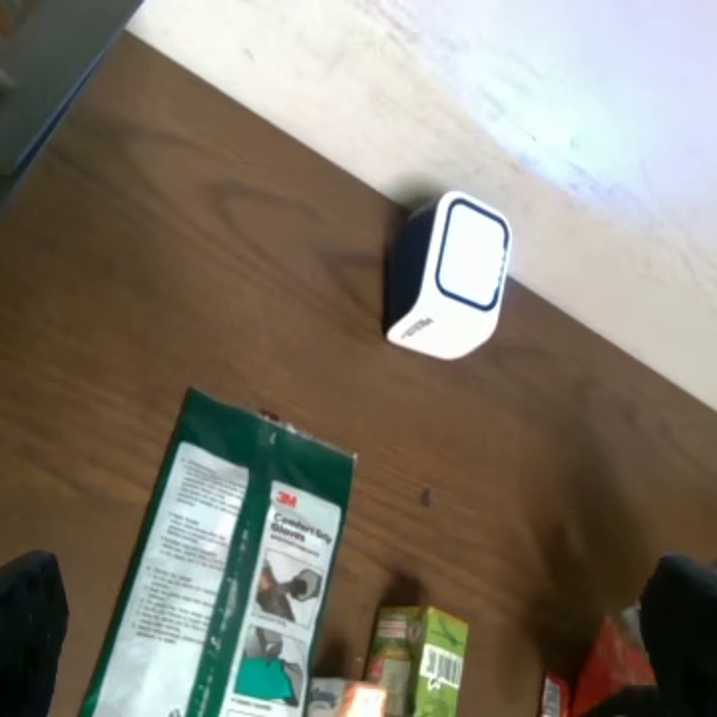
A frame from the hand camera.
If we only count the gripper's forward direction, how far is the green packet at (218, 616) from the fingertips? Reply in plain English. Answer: The fingertips would draw level with the green packet at (218, 616) after a forward move of 21.0 cm.
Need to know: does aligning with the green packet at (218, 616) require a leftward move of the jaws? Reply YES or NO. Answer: YES
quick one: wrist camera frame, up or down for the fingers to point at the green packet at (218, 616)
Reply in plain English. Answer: Seen from the hand camera, aiming at the green packet at (218, 616) calls for a shift down.
